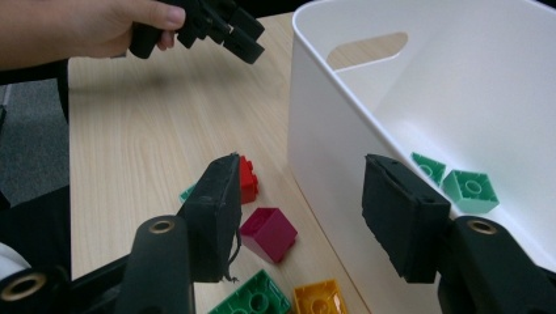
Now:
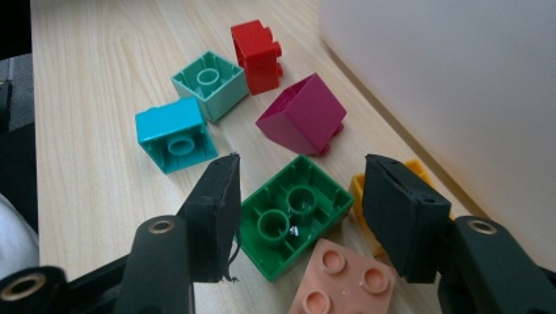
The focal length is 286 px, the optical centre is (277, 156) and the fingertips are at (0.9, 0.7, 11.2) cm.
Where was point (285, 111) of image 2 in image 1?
[255, 238]
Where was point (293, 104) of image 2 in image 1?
[262, 228]
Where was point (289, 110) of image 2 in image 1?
[259, 234]
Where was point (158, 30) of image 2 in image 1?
[168, 138]
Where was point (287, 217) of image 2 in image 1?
out of view
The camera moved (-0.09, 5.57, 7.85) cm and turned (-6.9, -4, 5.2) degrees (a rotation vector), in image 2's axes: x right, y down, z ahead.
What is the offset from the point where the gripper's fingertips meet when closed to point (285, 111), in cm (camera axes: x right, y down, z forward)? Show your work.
In image 1: (255, 238)
Lens distortion: small
Corrected for the turn = (255, 238) rotated by (6.9, 4, -5.2) degrees = (281, 202)
Shift in y = 202 − 111 = 91 px
Pixels from centre = 202 − 156 = 46 px
Depth = (focal length × move down − pixels from centre × move ahead) ÷ shift = (286 × 5.57 − 46 × 7.85) ÷ 91 = (1593.02 − 361.1) ÷ 91 = 1231.92 ÷ 91 = 13.5 cm
Right of the camera = (x − centre x) × depth ÷ focal length = (285 − 277) × 13.5 ÷ 286 = 0.4 cm
Down from the camera = (y − centre y) × depth ÷ focal length = (111 − 156) × 13.5 ÷ 286 = -2.1 cm
From the fingertips = (right, down, depth) − fingertips = (0.4, -2.1, 13.5) − (0.9, 0.7, 11.2) = (-0.5, -2.8, 2.3) cm
Between the fingers? no
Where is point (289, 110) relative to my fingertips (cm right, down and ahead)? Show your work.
In image 1: (259, 234)
Lens distortion: small
Corrected for the turn = (259, 234) rotated by (6.9, 4, -5.2) degrees = (285, 198)
Shift in y = 198 − 110 = 88 px
Pixels from centre = 198 − 156 = 42 px
Depth = (focal length × move down − pixels from centre × move ahead) ÷ shift = (286 × 5.57 − 42 × 7.85) ÷ 88 = (1593.02 − 329.7) ÷ 88 = 1263.32 ÷ 88 = 14.4 cm
Right of the camera = (x − centre x) × depth ÷ focal length = (289 − 277) × 14.4 ÷ 286 = 0.6 cm
Down from the camera = (y − centre y) × depth ÷ focal length = (110 − 156) × 14.4 ÷ 286 = -2.3 cm
From the fingertips = (right, down, depth) − fingertips = (0.6, -2.3, 14.4) − (0.9, 0.7, 11.2) = (-0.3, -3.0, 3.2) cm
Between the fingers? no
